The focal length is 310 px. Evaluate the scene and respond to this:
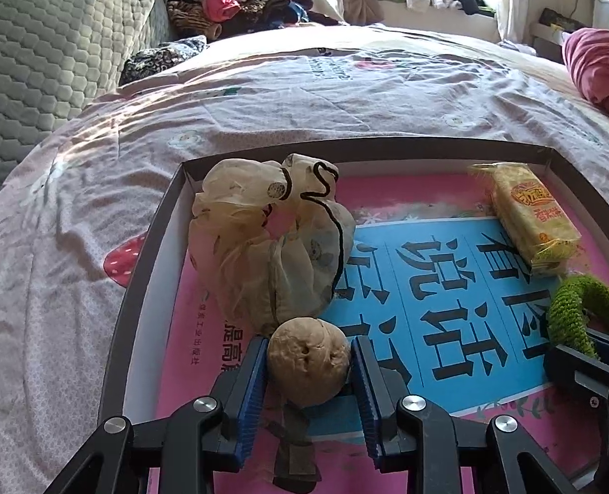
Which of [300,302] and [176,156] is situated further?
[176,156]

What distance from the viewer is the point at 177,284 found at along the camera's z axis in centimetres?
16.3

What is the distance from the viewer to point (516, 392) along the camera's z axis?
10.2 centimetres

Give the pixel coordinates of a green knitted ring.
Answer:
[584, 304]

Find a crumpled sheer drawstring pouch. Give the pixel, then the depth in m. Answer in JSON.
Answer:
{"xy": [263, 244], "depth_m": 0.139}

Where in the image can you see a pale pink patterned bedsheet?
(44,244)

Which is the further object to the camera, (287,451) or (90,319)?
(90,319)

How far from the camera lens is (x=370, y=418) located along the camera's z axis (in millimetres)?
75

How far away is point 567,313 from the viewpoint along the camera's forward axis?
0.339 ft

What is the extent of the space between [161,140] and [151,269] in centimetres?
20.1

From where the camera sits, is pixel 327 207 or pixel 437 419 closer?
pixel 437 419

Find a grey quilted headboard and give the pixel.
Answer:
[9,55]

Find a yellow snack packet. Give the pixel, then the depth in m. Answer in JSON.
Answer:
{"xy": [532, 219], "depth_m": 0.142}

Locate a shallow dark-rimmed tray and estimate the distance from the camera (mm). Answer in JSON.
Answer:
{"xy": [139, 274], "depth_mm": 137}

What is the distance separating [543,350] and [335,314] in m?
0.11

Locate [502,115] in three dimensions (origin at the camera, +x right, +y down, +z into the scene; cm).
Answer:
(22.3, -15.5, 27.4)

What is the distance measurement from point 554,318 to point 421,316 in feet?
0.23

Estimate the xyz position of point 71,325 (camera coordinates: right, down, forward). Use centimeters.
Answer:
(-14.7, 4.6, 14.8)

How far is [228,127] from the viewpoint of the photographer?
11.01 inches

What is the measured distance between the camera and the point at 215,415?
72 millimetres

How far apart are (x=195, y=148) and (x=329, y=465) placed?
0.869ft

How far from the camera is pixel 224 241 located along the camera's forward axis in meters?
0.14

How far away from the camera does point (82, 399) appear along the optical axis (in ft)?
0.38
